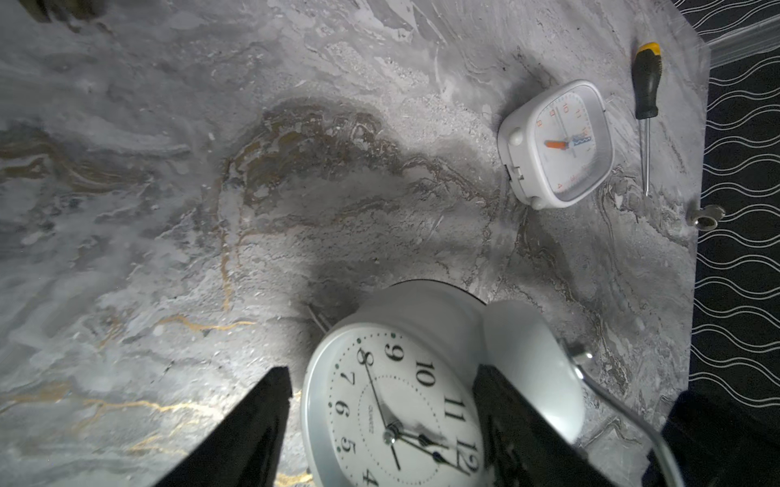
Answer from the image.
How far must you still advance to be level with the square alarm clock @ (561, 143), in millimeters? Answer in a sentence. Ignoring sideways offset, the square alarm clock @ (561, 143) is ahead of the fingertips along the approach axis by 184 millimeters.
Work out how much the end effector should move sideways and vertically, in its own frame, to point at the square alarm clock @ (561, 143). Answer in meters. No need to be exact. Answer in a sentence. The alignment correction needed for the square alarm clock @ (561, 143) in the tool frame is 0.16 meters to the right and 0.04 meters up.
